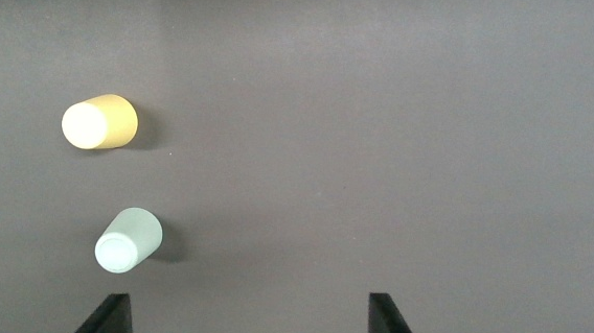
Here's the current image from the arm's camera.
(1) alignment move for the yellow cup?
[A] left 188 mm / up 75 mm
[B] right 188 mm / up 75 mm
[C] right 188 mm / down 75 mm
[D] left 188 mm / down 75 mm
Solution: [A] left 188 mm / up 75 mm
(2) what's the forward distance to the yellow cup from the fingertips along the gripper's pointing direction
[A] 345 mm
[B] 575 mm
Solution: [A] 345 mm
